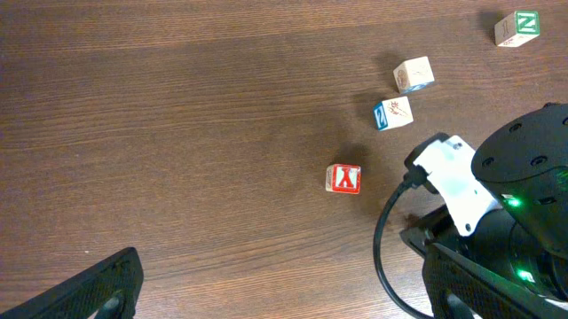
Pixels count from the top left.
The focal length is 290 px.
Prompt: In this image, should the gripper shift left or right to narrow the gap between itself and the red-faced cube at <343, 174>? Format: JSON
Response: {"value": "right"}

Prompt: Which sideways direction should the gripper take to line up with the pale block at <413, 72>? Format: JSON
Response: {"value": "right"}

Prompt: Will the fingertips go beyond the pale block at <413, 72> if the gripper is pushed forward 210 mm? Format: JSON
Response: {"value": false}

